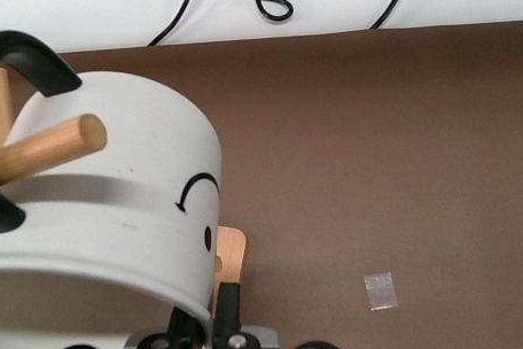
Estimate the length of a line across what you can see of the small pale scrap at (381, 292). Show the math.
Real size ~ 2.9 cm
Edges: (377, 275), (385, 308)
Apparent size = sqrt((385 - 377)**2 + (308 - 275)**2) = 34 px
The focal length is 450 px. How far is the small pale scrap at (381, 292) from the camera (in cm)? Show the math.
Distance from the camera = focal length * real size / apparent size = 450 * 2.9 / 34 = 38.4 cm
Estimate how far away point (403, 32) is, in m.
0.501
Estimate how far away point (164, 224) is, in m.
0.136
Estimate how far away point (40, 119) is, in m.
0.150
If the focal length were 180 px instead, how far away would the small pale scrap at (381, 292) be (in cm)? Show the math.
Distance from the camera = focal length * real size / apparent size = 180 * 2.9 / 34 = 15.4 cm
